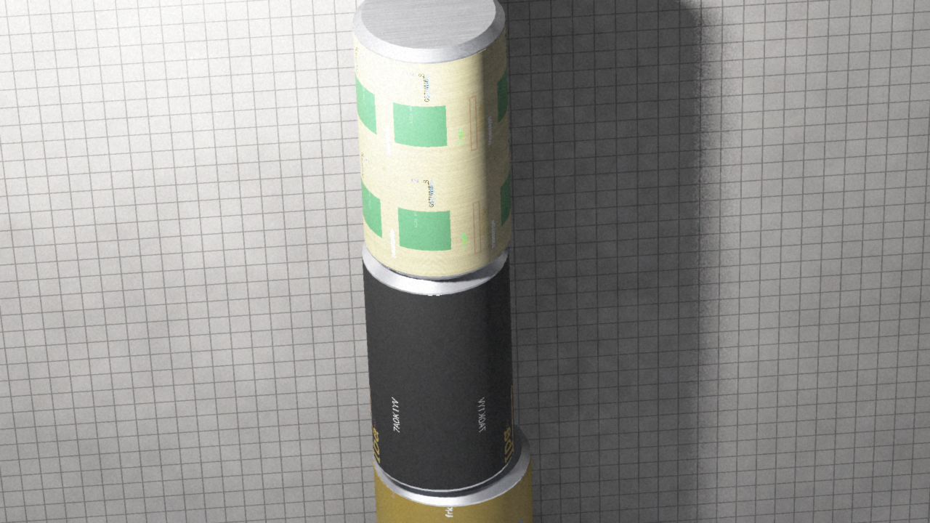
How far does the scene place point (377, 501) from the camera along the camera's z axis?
181.4cm

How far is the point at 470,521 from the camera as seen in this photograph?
70.37 inches

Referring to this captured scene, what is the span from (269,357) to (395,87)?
24.7 centimetres

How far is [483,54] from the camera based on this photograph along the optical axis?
5.398 ft

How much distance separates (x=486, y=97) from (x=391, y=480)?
0.222 m

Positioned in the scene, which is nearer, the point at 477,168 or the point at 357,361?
the point at 477,168

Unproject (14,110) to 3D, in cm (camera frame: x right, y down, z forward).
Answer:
(-20.6, -6.9, 175.9)

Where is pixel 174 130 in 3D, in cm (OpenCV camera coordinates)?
(-13.3, -6.0, 177.2)

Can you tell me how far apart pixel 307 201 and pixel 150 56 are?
0.358 ft

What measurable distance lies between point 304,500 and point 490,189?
280mm

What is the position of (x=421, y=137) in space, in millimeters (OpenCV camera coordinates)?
(-19, -53, 1660)

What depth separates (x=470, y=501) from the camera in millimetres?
1781

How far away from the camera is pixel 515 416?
1886mm

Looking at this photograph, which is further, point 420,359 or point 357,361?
point 357,361

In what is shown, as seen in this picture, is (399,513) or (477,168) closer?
(477,168)

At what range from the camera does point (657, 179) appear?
5.934 ft

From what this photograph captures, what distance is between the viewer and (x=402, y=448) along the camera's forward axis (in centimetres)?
176.8

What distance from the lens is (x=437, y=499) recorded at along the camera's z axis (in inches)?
70.13

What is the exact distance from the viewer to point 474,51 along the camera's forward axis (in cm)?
164.1

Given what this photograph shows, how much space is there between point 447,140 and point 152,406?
279mm

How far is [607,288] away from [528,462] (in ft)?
0.323
